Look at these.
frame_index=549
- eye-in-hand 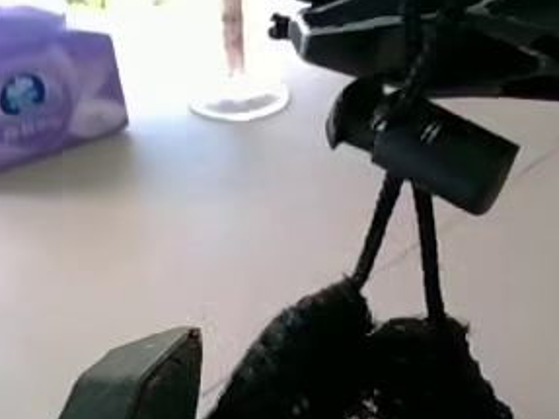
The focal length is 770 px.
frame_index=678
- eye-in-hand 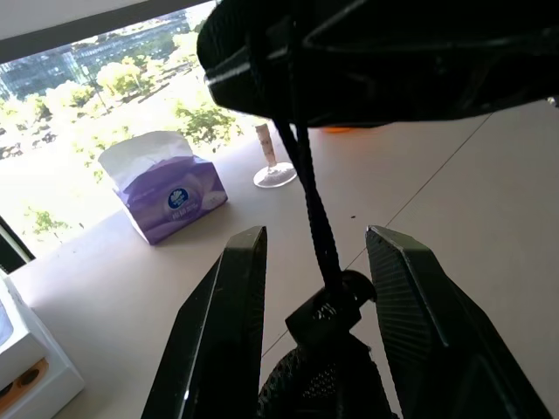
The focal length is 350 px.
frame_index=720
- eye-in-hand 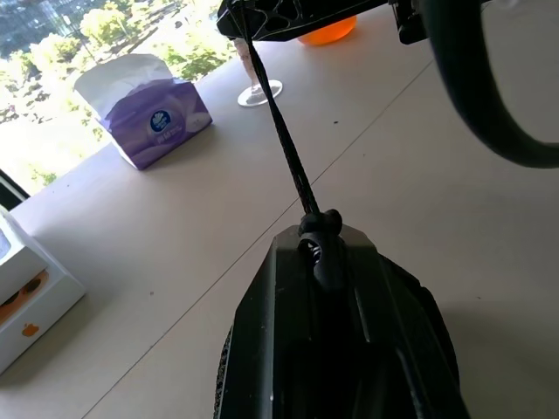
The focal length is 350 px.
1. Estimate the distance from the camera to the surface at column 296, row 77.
485mm
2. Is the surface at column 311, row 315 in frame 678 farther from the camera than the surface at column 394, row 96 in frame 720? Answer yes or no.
No
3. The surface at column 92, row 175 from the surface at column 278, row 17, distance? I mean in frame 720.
474mm
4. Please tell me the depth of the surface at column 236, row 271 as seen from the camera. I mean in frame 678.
73mm
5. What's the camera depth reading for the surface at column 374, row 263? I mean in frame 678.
98mm
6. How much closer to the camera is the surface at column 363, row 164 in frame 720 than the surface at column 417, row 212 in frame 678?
59mm
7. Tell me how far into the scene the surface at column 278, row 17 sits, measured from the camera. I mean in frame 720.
115mm
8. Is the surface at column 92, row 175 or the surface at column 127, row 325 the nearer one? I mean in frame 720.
The surface at column 127, row 325
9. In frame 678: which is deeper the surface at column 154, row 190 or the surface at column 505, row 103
The surface at column 154, row 190
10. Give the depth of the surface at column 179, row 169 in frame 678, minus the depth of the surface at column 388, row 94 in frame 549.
341mm
